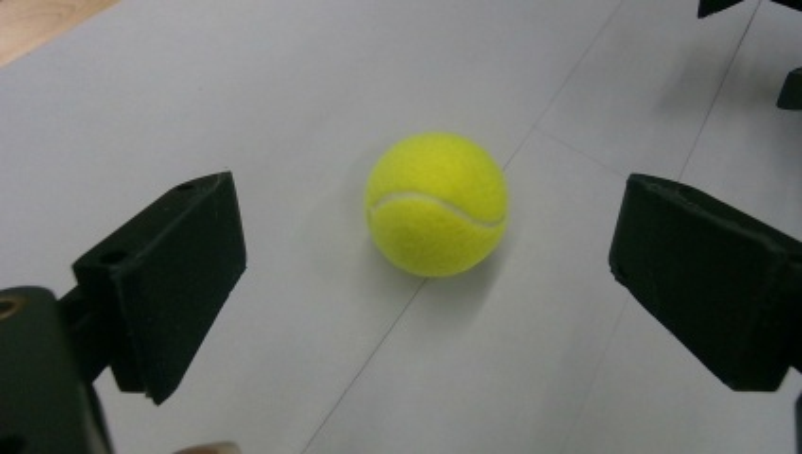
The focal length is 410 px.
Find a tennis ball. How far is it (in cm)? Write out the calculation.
Position in the image: (435, 190)
Endpoints: (435, 133), (435, 275)
Size in pixels = 275 - 133 = 142 px
Physical size ≈ 6.1 cm
Depth = focal length * physical size / size in pixels = 410 * 6.1 / 142 = 17.6 cm
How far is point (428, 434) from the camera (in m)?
0.174
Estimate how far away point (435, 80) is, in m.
0.284
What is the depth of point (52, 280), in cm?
19.4
